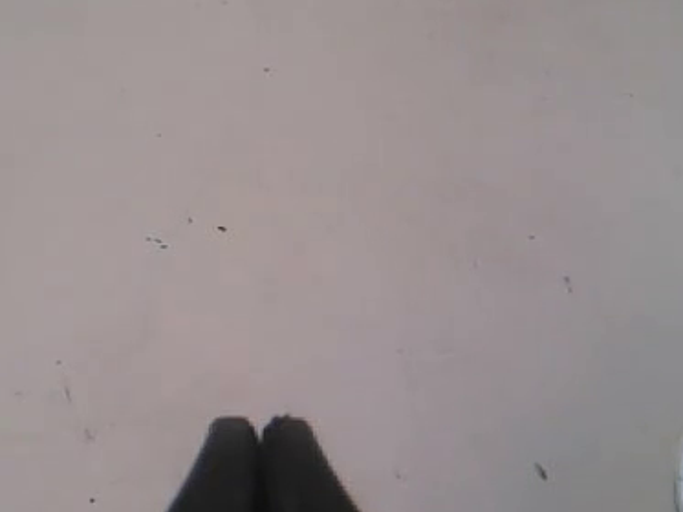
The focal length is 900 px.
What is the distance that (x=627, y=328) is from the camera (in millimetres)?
294

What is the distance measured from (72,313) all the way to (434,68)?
0.635 feet

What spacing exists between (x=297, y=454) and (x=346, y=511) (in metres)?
0.013

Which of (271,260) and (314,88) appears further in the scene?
(314,88)

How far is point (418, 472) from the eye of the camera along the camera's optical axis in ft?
0.815

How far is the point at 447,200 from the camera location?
0.329m

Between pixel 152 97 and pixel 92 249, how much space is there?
8.6 centimetres

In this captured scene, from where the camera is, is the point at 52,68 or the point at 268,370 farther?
the point at 52,68

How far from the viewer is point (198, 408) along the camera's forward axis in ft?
0.838

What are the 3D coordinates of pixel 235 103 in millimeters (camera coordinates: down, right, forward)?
(-61, -43, 358)

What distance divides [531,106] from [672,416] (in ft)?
0.488

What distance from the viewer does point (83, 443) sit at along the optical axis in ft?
0.801

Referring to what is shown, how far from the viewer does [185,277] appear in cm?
29.0

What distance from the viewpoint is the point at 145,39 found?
1.253 feet

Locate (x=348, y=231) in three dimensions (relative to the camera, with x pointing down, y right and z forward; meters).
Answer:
(-0.009, 0.002, 0.313)

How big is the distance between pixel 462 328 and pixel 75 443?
122 mm

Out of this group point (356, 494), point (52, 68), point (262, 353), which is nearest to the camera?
point (356, 494)

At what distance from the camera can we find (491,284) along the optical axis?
0.301 m

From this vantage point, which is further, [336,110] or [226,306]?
[336,110]

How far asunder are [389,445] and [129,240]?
0.112 m

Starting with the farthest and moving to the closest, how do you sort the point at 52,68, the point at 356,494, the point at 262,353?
the point at 52,68 → the point at 262,353 → the point at 356,494

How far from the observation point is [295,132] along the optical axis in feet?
1.146

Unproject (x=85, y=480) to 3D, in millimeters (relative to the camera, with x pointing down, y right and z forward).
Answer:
(60, -68, 237)
